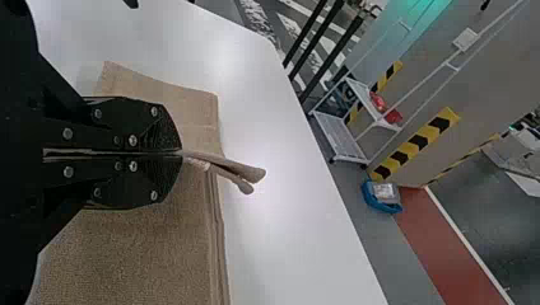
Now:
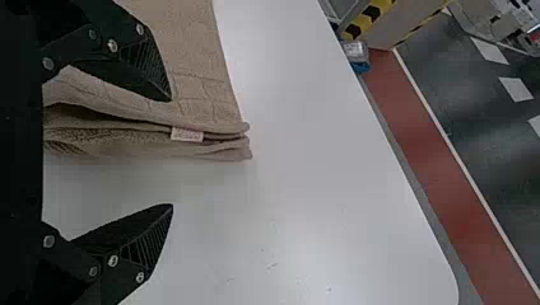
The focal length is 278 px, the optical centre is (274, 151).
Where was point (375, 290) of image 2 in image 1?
out of view
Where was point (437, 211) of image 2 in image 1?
out of view
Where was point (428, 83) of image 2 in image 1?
[468, 222]
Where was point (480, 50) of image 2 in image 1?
[519, 184]
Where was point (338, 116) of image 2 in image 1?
out of view
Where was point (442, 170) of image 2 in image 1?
out of view
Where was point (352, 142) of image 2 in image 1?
out of view
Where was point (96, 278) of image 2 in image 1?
on the gripper
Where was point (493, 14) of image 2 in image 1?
[526, 151]
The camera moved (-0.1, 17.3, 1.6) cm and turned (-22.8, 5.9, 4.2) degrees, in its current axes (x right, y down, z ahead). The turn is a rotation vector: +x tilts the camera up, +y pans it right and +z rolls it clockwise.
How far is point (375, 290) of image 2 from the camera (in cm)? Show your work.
In image 1: out of view, so can't triangulate
Depth: about 28.4 cm
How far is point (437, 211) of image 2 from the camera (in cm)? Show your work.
In image 1: out of view, so can't triangulate
Depth: about 201.6 cm
